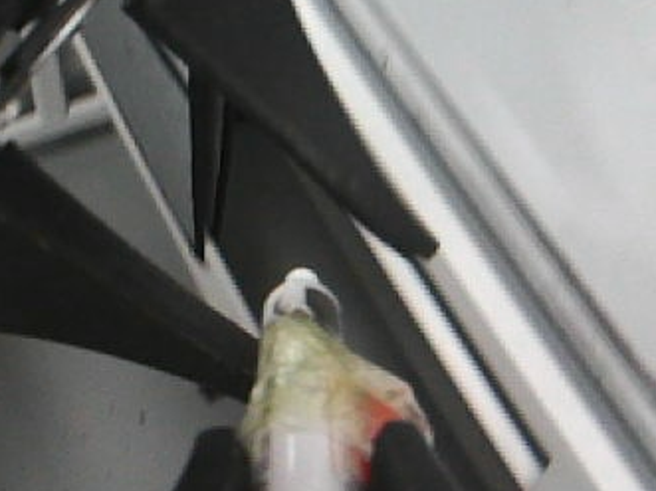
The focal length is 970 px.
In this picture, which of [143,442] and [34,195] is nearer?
[34,195]

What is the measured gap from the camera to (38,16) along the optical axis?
0.529 ft

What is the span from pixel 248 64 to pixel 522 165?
15.8 cm

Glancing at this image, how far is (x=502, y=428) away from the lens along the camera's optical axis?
14.69 inches

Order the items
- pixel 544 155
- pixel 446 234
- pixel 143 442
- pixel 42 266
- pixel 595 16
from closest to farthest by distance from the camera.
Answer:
1. pixel 42 266
2. pixel 595 16
3. pixel 544 155
4. pixel 446 234
5. pixel 143 442

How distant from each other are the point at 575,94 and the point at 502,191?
0.06 meters

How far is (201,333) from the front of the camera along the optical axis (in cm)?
19.7

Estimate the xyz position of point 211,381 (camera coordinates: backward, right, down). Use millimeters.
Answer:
(-204, -25, 29)

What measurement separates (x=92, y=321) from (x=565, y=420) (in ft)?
0.62

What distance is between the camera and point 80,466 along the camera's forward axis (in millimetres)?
1133

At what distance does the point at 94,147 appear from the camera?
1356 mm

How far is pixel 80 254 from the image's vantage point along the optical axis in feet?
0.57

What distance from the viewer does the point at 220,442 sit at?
0.11 metres

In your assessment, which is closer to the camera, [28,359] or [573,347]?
[573,347]

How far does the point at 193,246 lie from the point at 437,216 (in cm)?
39.5

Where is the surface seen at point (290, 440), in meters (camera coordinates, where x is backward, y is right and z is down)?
(-0.106, -0.004, 0.021)

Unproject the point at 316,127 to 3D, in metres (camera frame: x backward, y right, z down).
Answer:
(-0.160, -0.002, -0.019)

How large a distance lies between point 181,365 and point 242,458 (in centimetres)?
9.9

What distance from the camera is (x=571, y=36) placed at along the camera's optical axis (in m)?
0.26

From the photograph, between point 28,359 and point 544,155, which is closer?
point 544,155

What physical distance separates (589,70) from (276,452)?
18.0cm

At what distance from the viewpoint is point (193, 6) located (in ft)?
0.50

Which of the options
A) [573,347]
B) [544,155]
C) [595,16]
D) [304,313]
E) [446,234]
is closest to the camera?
[304,313]
